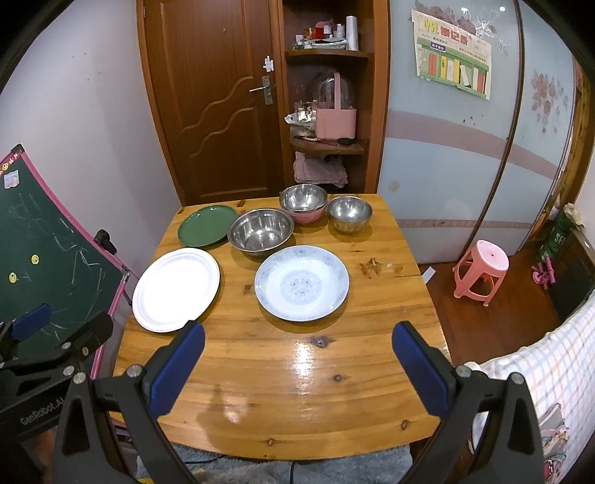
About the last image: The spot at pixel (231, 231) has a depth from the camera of 51.0 centimetres.
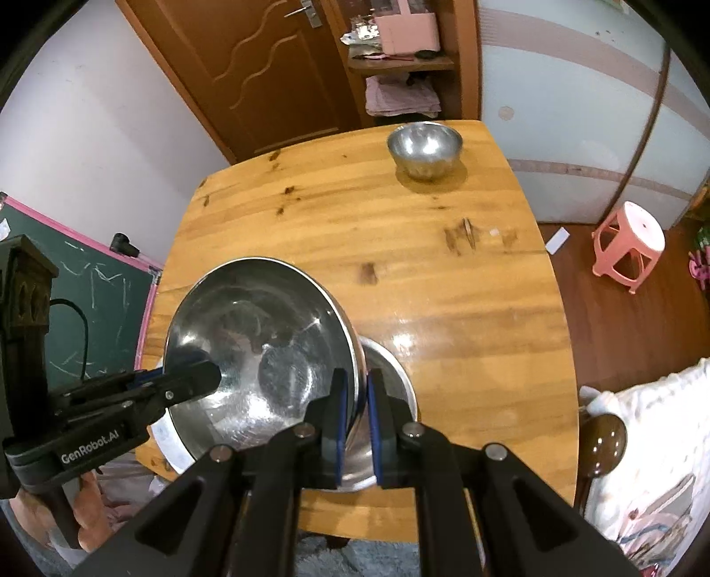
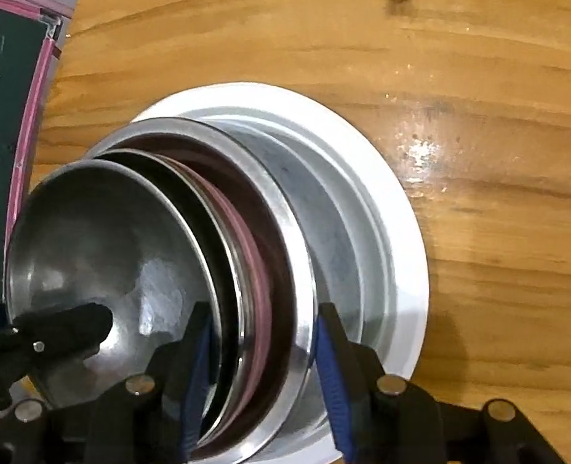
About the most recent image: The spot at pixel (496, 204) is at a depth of 16.9 centimetres.
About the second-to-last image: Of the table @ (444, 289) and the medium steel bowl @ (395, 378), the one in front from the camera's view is the medium steel bowl.
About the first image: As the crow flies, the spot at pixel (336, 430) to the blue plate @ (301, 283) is 28.2 centimetres.
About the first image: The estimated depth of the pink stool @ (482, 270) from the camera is 94.0 centimetres.
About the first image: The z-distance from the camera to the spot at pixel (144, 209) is 116.5 centimetres.
